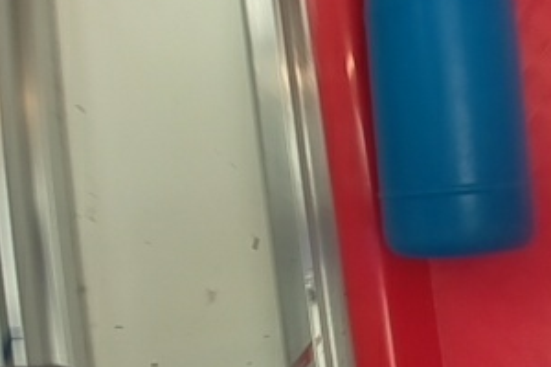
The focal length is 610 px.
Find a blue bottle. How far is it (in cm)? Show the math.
Location: (441, 17)
Endpoints: (368, 18), (513, 5)
Apparent size = √((513 − 368)² + (18 − 5)²) = 146 px
Physical size ≈ 3.3 cm
Distance from the camera = focal length × physical size / apparent size = 610 × 3.3 / 146 = 13.8 cm
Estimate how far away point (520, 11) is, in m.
0.149
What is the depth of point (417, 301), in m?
0.153
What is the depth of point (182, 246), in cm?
18.2
